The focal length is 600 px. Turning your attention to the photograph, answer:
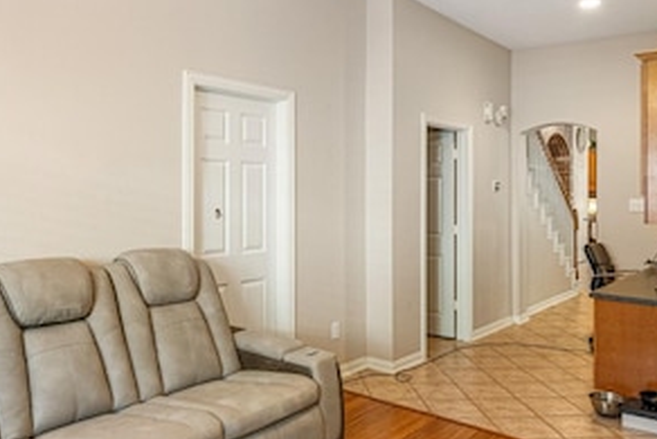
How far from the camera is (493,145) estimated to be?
20.3ft

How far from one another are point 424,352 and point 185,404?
2940mm

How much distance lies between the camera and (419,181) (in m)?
4.96

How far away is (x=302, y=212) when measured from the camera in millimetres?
4266

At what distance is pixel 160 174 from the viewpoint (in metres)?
3.33

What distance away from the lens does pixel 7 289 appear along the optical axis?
245cm

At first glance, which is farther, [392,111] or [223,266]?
[392,111]

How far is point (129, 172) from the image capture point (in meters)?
3.17

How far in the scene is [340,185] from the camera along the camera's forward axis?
4.60 meters

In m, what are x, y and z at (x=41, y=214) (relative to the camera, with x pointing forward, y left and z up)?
(2.81, 1.34, 0.02)

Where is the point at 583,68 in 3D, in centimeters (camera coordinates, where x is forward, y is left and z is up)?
(618, -265, 157)

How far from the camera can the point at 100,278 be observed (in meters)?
2.81

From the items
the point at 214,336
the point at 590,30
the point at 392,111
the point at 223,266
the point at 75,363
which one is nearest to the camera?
the point at 75,363

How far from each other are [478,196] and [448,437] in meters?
2.86

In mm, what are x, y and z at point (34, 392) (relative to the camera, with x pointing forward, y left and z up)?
(2366, 1150, -675)

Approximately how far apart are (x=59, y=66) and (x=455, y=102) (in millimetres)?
3613

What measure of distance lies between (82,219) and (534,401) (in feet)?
10.3

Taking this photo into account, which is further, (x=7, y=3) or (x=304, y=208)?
(x=304, y=208)

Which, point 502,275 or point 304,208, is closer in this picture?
point 304,208

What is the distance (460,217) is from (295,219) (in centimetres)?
214

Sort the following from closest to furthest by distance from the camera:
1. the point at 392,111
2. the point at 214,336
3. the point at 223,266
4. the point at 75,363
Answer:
the point at 75,363
the point at 214,336
the point at 223,266
the point at 392,111

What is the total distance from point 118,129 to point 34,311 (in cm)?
107

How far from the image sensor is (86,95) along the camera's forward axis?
2978 millimetres
